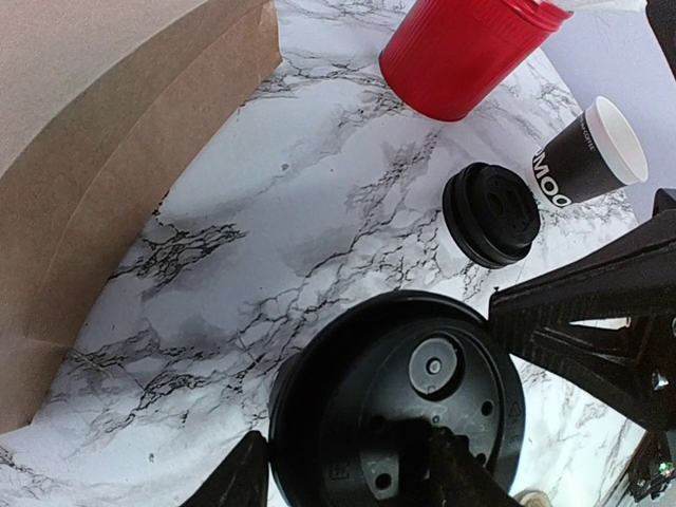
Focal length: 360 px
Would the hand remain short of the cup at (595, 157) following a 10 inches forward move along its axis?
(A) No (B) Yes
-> (A)
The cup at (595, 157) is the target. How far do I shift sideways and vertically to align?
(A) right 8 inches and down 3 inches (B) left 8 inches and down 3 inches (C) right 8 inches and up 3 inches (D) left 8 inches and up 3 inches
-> (C)
